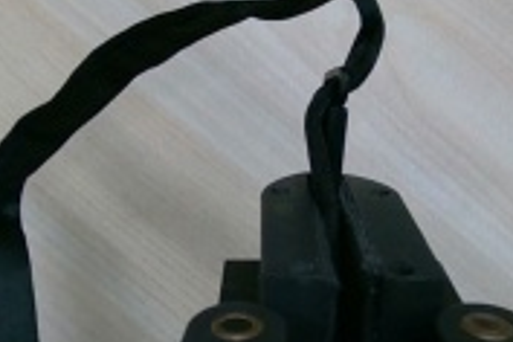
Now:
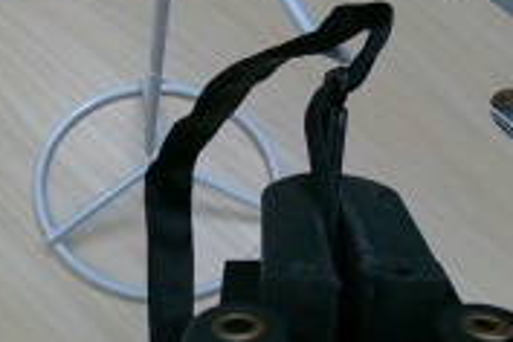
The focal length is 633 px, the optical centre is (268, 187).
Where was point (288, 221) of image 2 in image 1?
on the gripper
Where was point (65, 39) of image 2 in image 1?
out of view
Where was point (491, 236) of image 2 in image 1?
out of view
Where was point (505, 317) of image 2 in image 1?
on the gripper
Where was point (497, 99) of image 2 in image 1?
out of view
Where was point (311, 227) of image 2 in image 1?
on the gripper
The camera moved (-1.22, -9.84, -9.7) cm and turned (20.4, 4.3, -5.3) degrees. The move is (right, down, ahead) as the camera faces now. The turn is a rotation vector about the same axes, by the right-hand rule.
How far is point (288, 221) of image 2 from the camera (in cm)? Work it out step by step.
In image 1: it moves with the camera, so can't triangulate
Estimated depth ≈ 9.6 cm
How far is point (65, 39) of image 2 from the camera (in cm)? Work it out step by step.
In image 1: out of view, so can't triangulate
Estimated depth ≈ 39.1 cm
